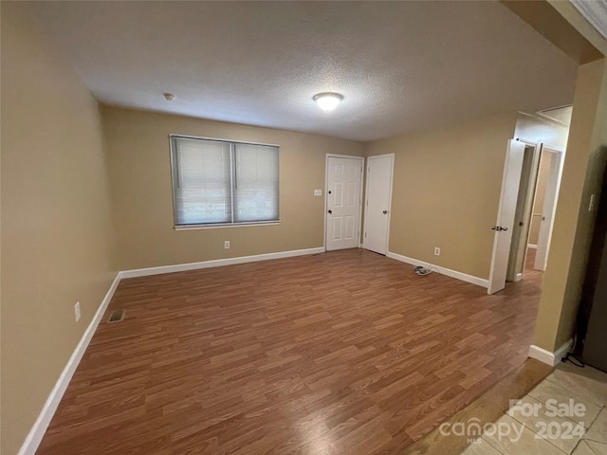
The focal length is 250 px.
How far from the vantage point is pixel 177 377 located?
183cm

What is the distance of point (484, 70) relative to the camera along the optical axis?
2.10 m

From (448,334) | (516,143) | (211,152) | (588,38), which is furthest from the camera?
(211,152)

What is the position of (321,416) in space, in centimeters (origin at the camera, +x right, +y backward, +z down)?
(11, -152, 114)

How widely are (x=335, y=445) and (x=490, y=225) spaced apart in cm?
340

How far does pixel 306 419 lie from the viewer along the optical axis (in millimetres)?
1499

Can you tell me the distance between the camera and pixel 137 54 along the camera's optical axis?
6.47 ft

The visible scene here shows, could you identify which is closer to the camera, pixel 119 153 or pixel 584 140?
pixel 584 140

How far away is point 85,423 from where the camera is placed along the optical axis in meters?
1.45

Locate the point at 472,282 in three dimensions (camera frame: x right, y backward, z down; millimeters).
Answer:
(2482, -3684, 813)

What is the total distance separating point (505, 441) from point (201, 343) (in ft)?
7.19

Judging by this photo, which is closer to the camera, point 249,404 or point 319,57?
point 249,404

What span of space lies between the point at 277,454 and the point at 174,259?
11.1 feet

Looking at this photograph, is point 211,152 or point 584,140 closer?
point 584,140

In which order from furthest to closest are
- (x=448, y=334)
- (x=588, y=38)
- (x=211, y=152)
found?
(x=211, y=152), (x=448, y=334), (x=588, y=38)

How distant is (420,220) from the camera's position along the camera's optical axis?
4402mm

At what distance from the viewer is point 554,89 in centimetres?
245

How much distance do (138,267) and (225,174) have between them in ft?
6.34

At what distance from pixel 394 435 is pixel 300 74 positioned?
2.72 meters

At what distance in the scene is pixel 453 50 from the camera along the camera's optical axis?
1818mm

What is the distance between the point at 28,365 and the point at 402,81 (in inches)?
130

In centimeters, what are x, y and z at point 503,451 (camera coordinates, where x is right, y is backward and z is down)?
(105, -132, 118)

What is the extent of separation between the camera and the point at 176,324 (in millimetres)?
2523
